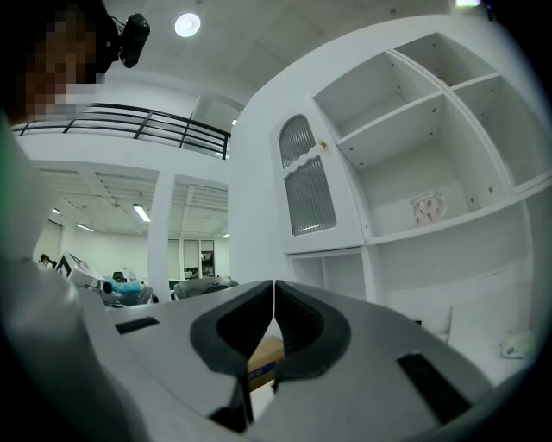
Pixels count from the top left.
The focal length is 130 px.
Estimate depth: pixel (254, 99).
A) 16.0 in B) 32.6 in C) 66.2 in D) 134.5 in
C) 66.2 in
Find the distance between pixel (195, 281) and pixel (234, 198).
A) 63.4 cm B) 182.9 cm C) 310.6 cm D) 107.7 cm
D) 107.7 cm
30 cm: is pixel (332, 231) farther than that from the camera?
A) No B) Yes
B) Yes
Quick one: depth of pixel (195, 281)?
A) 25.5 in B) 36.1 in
B) 36.1 in
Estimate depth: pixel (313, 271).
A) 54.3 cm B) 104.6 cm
A) 54.3 cm
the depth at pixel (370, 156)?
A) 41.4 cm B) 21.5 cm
A) 41.4 cm
